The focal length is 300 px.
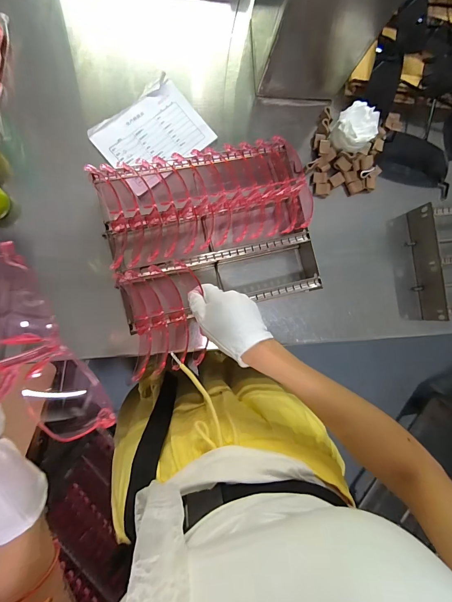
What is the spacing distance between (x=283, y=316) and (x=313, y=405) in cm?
20.3

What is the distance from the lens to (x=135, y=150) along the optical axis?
1.667 feet

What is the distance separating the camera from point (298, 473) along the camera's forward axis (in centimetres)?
33.3

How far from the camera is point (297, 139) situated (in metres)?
0.571

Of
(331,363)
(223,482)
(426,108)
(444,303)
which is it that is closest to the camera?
(223,482)

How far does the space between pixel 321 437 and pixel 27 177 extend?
2.233ft

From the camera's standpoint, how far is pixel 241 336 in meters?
0.362

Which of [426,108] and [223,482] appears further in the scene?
[426,108]

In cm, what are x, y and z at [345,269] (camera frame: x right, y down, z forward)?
(29.1, -7.6, 73.1)

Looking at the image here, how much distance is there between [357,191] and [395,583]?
55.6 centimetres

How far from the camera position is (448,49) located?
60.4 cm

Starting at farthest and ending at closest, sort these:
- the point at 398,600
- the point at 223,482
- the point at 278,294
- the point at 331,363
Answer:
the point at 331,363 > the point at 278,294 > the point at 223,482 > the point at 398,600

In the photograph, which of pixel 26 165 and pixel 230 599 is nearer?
pixel 230 599

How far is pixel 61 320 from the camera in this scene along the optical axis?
66.4cm

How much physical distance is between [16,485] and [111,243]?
32.4 centimetres

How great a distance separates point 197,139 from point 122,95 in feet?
0.489

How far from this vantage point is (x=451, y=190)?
0.594 m

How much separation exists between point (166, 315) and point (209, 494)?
23.2 cm

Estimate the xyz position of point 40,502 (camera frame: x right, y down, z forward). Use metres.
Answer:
(-0.136, 0.147, 0.222)

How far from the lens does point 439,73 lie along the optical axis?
0.579 metres

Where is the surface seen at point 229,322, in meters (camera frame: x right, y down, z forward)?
(0.004, 0.026, 0.367)

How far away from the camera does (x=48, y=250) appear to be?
2.072ft
